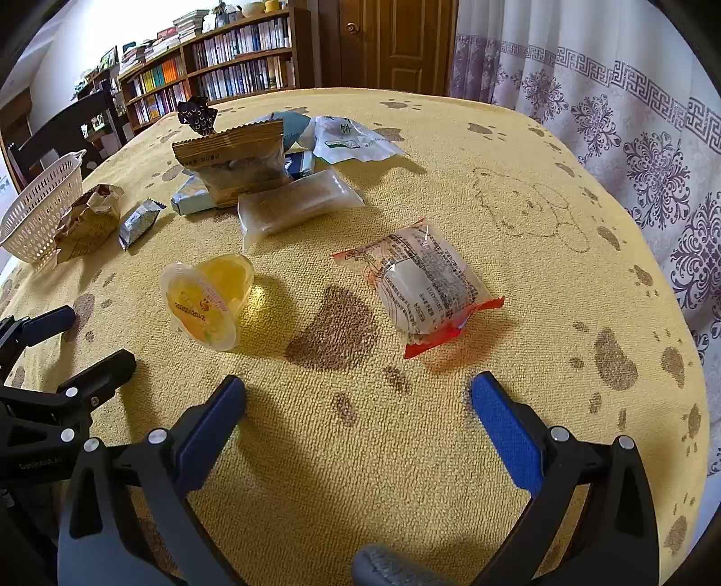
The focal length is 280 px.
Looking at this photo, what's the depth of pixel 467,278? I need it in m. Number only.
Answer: 0.116
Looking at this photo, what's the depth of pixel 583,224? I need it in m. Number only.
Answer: 0.181
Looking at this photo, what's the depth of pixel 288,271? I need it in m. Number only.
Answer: 0.149
